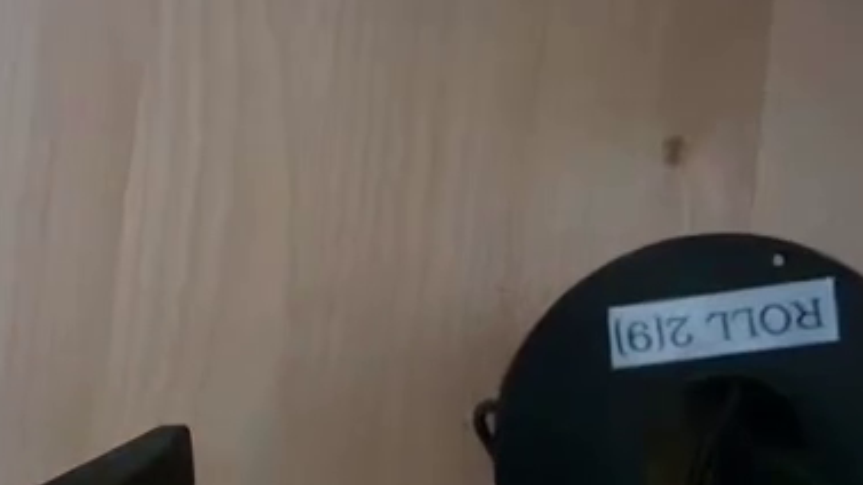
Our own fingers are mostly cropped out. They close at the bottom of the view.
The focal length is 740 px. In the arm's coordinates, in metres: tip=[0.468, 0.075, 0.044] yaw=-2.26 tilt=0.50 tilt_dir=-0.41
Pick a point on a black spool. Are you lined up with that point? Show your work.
Black spool: pixel (726, 460)
Spot straight below the gripper: (474, 455)
Offset right in the image ~ 0.037 m
Offset up in the image ~ 0.001 m
Image right, in the arm's axes = (cos(yaw), sin(yaw)) = (cos(-2.26), sin(-2.26)) = (-0.636, -0.772)
Image up, in the arm's axes = (-sin(yaw), cos(yaw)) = (0.772, -0.636)
Move = offset right * image right + offset up * image up = 0.037 * (-0.636, -0.772) + 0.001 * (0.772, -0.636) = (-0.023, -0.029) m
Goal = tip + move = (0.468, 0.075) + (-0.023, -0.029) = (0.445, 0.046) m
Distance to move = sqrt((-0.023)**2 + (-0.029)**2) = 0.037 m
Lined up (within 0.02 m)? 0.037 >= 0.02, so no
